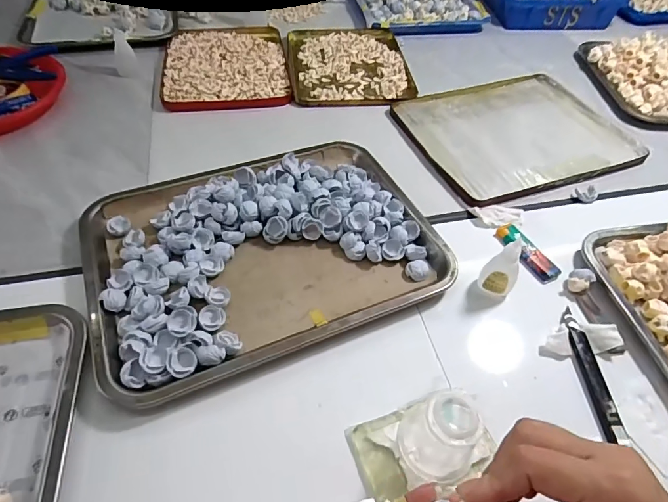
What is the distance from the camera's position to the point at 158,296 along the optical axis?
39.2cm

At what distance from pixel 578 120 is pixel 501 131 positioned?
0.130 m

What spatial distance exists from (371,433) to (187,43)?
0.686 metres

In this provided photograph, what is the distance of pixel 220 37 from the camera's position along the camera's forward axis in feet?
2.404

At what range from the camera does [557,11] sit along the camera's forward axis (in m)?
0.811

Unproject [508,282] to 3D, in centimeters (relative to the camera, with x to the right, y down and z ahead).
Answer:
(17.7, 3.2, 42.7)

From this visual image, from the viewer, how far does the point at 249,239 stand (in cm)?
46.1

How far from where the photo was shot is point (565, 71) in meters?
0.748

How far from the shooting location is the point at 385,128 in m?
0.613

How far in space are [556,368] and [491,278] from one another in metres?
0.100

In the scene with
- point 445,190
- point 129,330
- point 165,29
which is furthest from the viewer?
point 165,29

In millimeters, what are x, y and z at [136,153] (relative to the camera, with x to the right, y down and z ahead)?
(-265, -130, 558)

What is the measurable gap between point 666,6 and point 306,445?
3.438 ft

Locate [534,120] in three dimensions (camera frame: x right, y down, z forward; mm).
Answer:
(303, -197, 638)

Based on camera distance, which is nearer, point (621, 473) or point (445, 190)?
point (621, 473)

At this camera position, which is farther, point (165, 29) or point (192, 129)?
point (165, 29)

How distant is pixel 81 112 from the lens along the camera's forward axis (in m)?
0.588

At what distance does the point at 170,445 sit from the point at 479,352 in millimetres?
284

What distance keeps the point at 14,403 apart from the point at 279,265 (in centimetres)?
25.5

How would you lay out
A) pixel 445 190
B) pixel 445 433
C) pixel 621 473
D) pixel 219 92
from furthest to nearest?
pixel 219 92 > pixel 445 190 > pixel 445 433 > pixel 621 473

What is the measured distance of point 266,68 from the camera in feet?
2.210

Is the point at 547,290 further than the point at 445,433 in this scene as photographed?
Yes

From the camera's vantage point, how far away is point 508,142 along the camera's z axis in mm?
599
